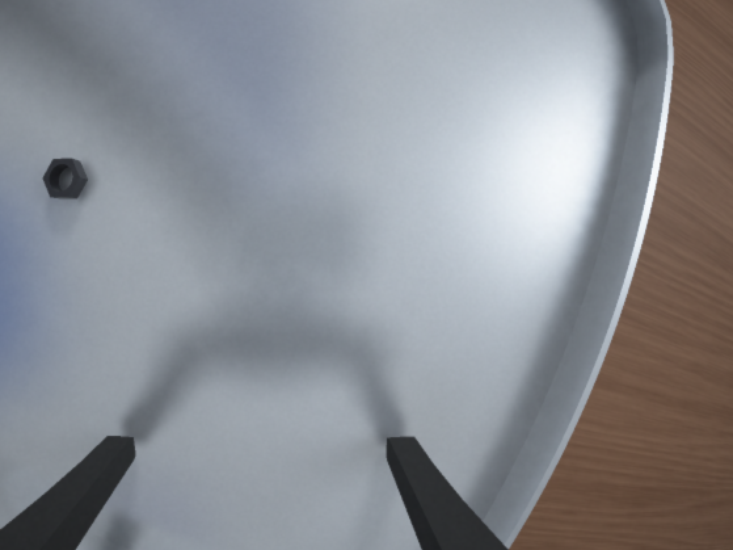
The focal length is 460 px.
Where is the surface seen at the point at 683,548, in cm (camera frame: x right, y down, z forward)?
(14.5, 11.7, 14.4)

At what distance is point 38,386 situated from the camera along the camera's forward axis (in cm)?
9.8

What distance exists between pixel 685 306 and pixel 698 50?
93 millimetres

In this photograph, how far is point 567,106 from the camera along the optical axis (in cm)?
11.4

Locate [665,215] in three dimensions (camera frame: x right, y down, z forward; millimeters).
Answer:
(97, -19, 126)

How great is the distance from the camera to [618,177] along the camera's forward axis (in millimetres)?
118

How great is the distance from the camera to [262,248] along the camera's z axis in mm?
105

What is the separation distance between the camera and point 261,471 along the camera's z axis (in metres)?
0.109

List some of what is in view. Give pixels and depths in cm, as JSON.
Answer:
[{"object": "tray", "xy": [223, 240], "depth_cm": 10.3}, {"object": "nut", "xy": [55, 173], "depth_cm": 9.2}]

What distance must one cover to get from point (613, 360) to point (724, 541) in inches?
5.82

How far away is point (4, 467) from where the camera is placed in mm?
97

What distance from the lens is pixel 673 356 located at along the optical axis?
0.131 meters

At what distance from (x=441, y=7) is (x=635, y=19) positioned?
69 millimetres

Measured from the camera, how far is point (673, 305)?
129 mm
